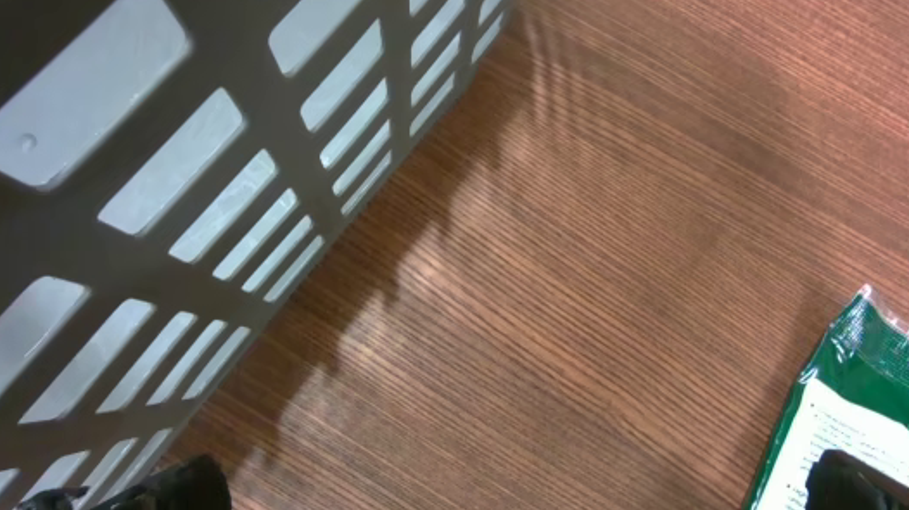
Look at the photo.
**Question:** Would lining up on the grey basket located at x=211, y=156 mean heading right? (Y/N)
**Answer:** N

**Question:** Would the grey basket located at x=211, y=156 remain out ahead of the end effector after it moves 4 cm forward? (Y/N)
**Answer:** N

